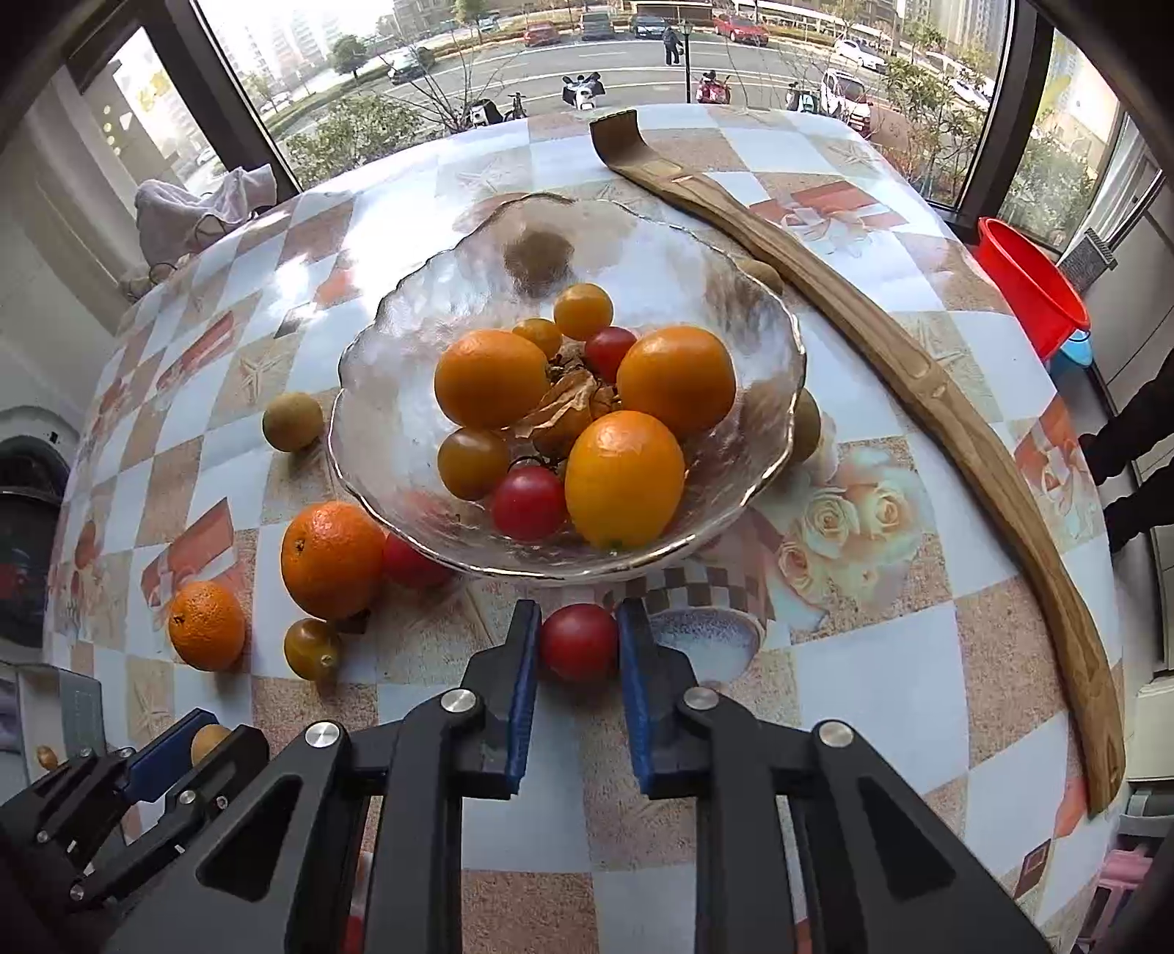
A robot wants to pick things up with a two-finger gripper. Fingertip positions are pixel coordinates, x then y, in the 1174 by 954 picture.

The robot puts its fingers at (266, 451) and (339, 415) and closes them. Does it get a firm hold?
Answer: Yes

